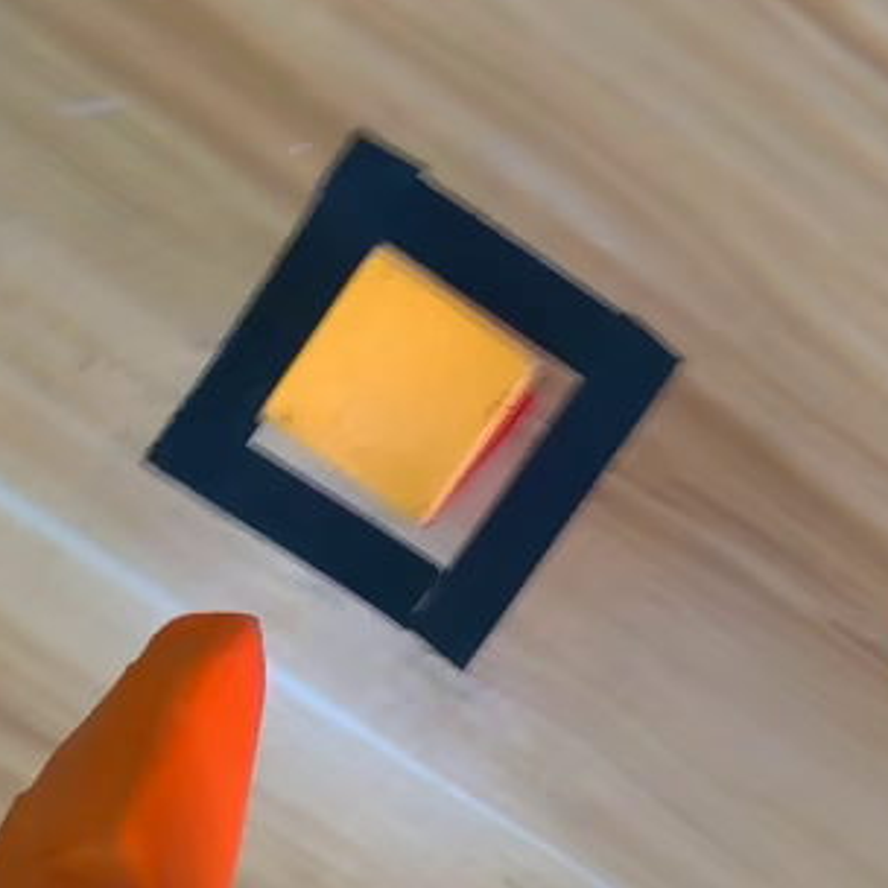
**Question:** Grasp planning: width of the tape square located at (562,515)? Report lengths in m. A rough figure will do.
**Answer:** 0.10 metres

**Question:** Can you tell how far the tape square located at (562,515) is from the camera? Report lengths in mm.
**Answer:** 308 millimetres

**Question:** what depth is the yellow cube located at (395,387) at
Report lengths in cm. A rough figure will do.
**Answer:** 23 centimetres

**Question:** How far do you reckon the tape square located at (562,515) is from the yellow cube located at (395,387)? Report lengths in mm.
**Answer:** 92 millimetres

